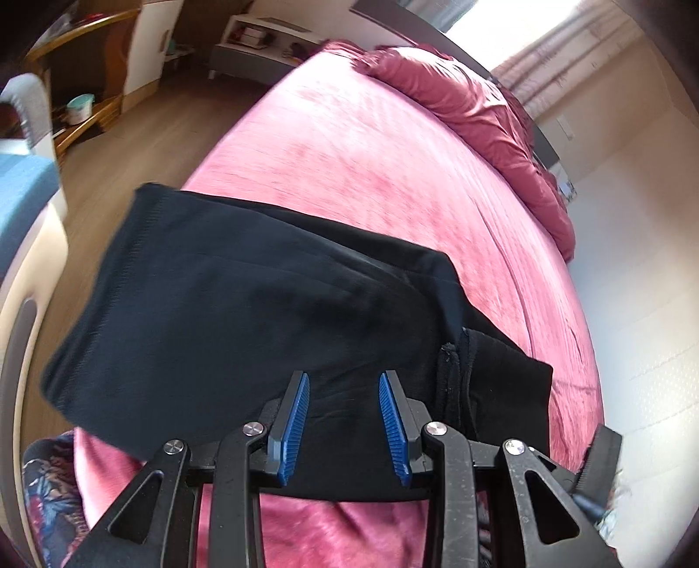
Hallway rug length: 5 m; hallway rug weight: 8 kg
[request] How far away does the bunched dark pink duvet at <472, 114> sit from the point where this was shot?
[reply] 31.1 inches
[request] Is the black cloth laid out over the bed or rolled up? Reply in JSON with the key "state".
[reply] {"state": "laid out"}
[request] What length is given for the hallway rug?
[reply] 5 m
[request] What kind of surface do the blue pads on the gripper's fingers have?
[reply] Ridged
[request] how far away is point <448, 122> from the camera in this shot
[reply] 32.6 inches
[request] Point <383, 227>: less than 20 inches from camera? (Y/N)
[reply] Y
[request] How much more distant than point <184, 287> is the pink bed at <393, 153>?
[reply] 10.3 inches
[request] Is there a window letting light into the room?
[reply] Yes, there is.
